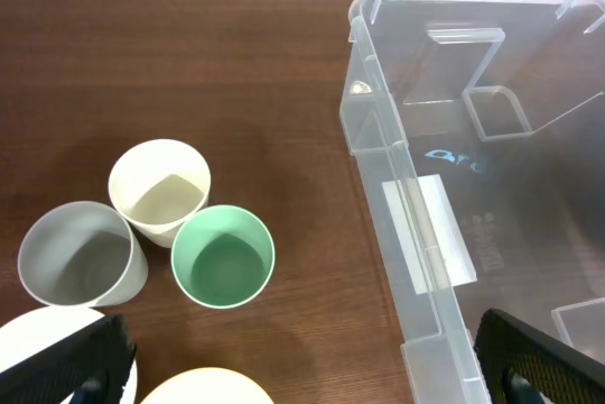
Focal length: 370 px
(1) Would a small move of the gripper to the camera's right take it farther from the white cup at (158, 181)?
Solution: yes
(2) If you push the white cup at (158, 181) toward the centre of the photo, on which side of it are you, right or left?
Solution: left
